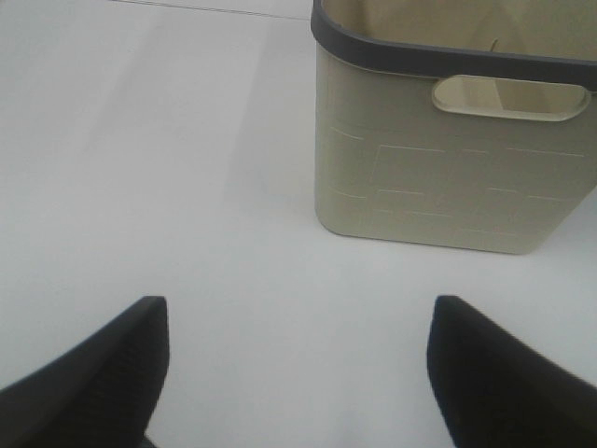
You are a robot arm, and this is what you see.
Is the distance from the camera to pixel [252, 164] smaller than the distance from the camera to pixel [149, 290]? Answer yes or no. -> No.
Give me the range from the camera to the beige dark-rimmed basket at pixel [448, 187]. If something is missing from the image, reply unknown. -> 35.2 cm, roughly.
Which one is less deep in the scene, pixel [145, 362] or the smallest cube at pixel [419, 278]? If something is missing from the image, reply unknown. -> unknown
